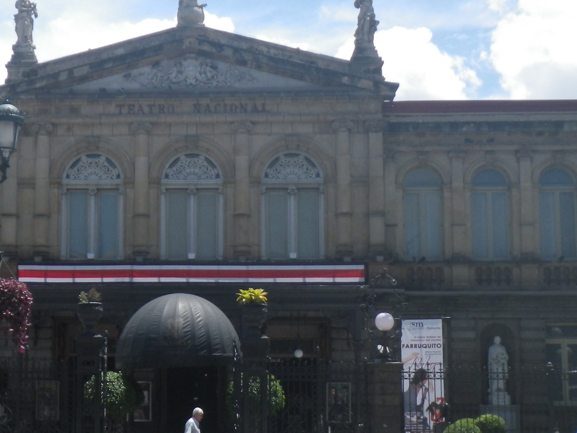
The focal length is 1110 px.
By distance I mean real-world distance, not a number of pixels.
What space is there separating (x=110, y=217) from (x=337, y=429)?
11115 millimetres

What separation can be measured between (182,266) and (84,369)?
13.0 m

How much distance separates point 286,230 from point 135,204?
204 inches

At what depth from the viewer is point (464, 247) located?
38.1 m

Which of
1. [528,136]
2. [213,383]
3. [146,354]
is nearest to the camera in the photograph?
[146,354]

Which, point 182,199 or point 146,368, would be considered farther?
point 182,199

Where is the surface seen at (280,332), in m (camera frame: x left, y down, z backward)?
(0.26, 3.82, -36.81)

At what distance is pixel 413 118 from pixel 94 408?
19160 mm

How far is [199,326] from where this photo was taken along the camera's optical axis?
89.5 feet

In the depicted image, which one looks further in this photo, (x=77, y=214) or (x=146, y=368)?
(x=77, y=214)

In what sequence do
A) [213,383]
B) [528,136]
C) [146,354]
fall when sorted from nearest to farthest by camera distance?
[146,354] → [213,383] → [528,136]

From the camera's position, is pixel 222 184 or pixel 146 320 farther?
pixel 222 184

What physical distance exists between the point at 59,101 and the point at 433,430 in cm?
1735

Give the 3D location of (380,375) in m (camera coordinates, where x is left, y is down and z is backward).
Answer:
(-1.84, 3.21, -22.73)

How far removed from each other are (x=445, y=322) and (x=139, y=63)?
13.3m

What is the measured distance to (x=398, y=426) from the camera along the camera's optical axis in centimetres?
2285

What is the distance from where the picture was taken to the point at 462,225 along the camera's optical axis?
3815 cm

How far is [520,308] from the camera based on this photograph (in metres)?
37.3

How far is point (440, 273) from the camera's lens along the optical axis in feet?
124

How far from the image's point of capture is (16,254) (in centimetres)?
3647

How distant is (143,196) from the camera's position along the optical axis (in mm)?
36989

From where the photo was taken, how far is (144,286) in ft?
114

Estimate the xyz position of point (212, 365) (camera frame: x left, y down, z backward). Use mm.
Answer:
(2063, 4061, -30078)
